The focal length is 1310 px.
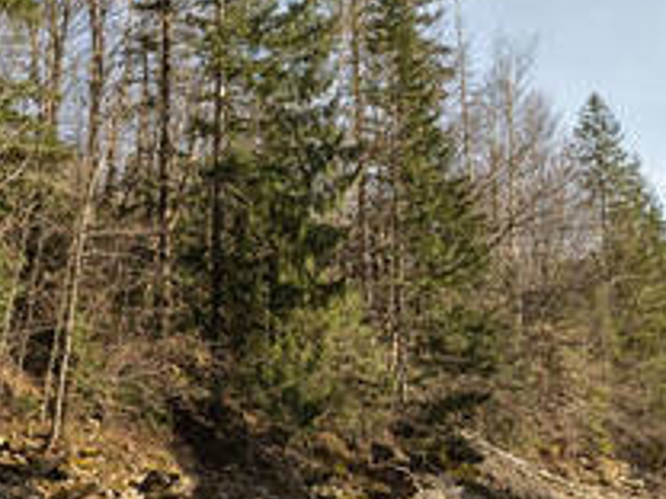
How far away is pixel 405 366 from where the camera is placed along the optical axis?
3309 cm

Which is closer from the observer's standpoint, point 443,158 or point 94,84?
point 94,84

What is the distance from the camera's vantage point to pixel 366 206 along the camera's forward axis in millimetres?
36761

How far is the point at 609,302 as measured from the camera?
47.5m

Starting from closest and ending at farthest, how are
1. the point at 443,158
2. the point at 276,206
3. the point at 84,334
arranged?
the point at 84,334, the point at 276,206, the point at 443,158

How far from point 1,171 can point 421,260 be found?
1408 cm

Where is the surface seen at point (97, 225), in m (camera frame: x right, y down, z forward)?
(-5.04, -0.51, 27.54)

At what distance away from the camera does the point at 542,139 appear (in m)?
46.0

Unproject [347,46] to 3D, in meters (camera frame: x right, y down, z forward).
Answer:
(0.35, -5.78, 37.11)

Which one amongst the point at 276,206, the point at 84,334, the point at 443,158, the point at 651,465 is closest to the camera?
the point at 84,334

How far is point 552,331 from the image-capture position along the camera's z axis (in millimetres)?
38514

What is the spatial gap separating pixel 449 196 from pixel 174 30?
8775 millimetres

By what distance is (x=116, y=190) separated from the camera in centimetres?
3161

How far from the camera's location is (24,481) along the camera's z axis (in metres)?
21.9

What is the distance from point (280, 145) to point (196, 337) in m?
5.19

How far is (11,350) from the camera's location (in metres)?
26.6

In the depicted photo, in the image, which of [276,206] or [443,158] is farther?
[443,158]

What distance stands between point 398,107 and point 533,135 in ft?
33.5

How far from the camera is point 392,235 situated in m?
35.7

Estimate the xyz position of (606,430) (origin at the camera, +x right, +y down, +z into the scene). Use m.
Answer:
(8.78, 5.84, 43.58)

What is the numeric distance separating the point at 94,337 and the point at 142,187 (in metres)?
5.34

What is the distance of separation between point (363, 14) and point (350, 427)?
13.7 meters

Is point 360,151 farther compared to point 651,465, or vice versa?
point 651,465
